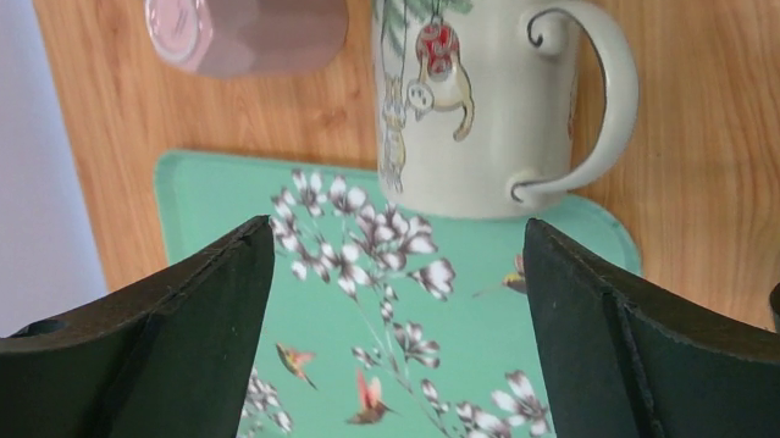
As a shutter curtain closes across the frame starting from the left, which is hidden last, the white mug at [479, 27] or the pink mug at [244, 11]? the white mug
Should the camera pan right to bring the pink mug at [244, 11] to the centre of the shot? no
